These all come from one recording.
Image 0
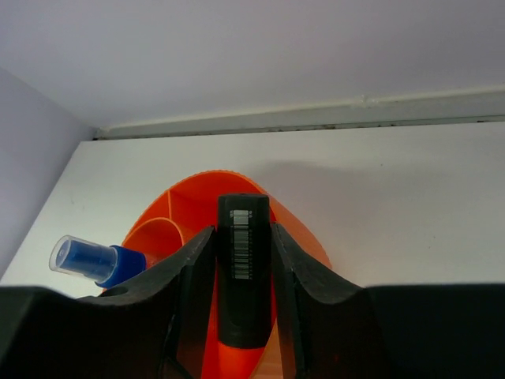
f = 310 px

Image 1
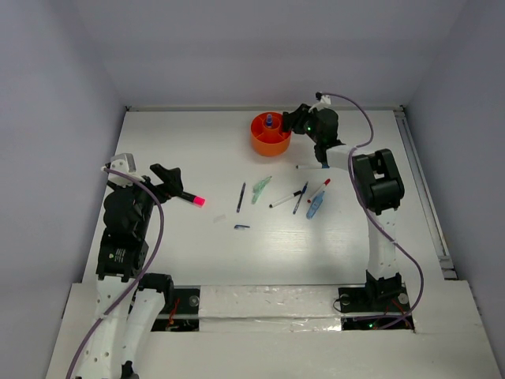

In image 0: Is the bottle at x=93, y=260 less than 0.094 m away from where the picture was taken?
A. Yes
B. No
B.
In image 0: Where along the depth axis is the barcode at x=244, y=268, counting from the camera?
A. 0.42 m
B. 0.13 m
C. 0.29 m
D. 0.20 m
B.
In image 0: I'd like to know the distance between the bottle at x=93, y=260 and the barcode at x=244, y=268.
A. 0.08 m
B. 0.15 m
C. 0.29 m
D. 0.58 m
A.
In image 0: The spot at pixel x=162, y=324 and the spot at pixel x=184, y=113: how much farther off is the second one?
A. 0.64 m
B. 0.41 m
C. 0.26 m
B.
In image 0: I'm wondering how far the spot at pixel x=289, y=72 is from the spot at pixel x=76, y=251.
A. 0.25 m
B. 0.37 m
A.
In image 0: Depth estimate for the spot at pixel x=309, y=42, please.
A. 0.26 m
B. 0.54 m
A.
